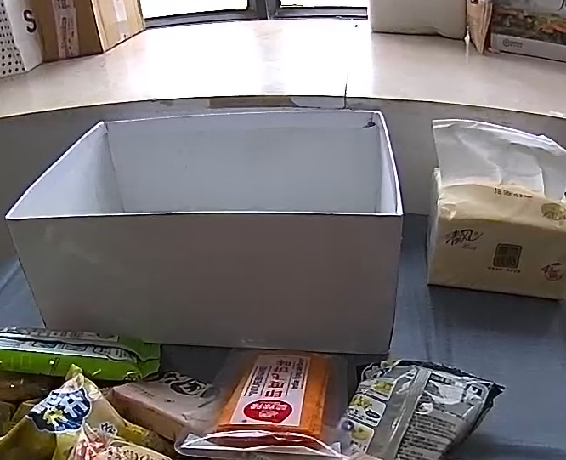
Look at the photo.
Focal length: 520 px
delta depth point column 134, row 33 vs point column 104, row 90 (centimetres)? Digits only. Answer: 35.7
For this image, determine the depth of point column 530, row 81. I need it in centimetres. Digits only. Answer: 58.8
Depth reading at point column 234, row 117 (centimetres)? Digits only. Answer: 50.9
